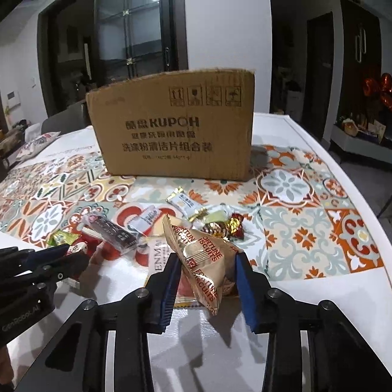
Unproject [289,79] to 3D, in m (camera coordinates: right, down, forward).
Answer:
(1.700, -2.263, 2.699)

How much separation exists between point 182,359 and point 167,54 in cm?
159.5

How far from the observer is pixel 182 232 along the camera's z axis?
12.2 centimetres

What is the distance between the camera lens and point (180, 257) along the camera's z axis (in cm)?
10.9

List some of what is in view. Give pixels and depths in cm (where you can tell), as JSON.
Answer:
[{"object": "box", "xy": [175, 130], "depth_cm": 22.2}, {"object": "printed pouch", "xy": [39, 143]}, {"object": "gold fortune biscuit packet", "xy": [200, 259], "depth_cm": 11.0}, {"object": "table", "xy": [310, 289], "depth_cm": 12.6}]

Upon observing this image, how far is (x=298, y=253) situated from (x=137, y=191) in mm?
219

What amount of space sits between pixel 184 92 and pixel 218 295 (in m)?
0.198

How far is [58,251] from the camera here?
0.446ft

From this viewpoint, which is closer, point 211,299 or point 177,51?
point 211,299

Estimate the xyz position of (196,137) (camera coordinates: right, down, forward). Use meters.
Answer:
(0.000, -0.072, 0.223)

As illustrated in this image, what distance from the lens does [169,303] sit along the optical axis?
2.98 inches

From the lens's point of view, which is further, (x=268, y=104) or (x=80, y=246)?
(x=268, y=104)

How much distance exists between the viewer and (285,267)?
14.9cm

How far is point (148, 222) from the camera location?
0.197 m

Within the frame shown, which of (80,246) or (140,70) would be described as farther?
(140,70)

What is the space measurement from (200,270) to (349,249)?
0.174m

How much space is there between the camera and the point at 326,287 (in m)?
0.123

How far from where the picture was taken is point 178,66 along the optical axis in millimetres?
1115
